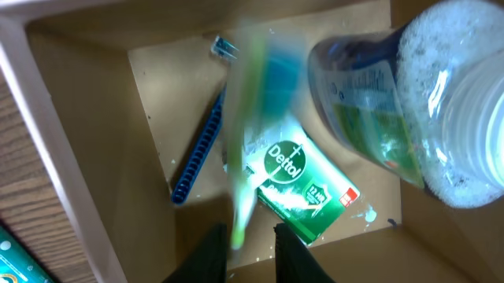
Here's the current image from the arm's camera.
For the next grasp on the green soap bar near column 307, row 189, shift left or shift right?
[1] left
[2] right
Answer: 2
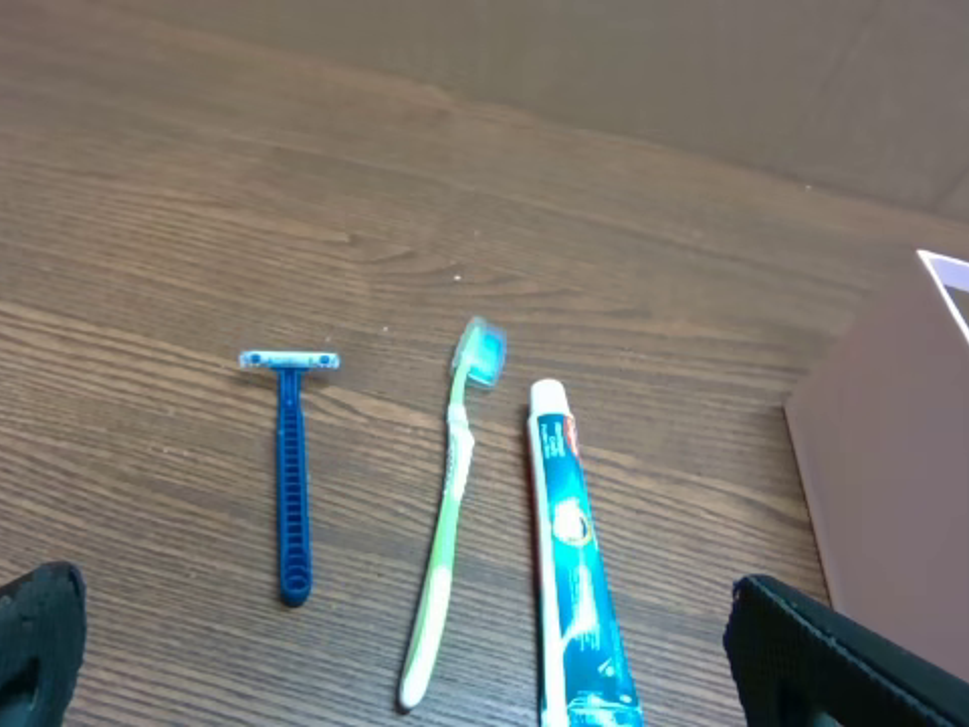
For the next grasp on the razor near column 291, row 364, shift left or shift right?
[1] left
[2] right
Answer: 1
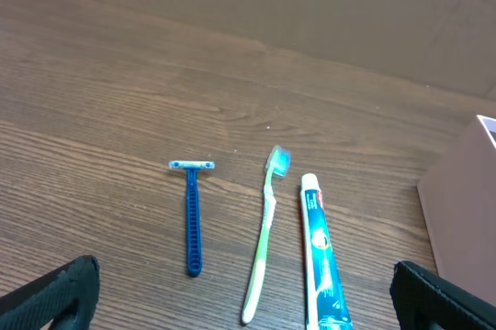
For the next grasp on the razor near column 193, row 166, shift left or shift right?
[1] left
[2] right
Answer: 1
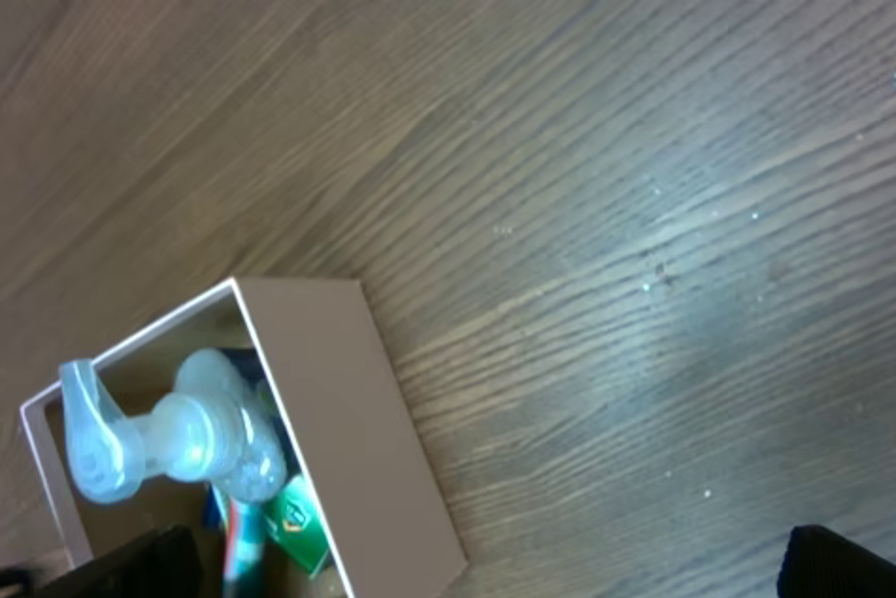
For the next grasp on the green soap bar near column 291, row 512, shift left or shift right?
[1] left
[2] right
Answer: 1
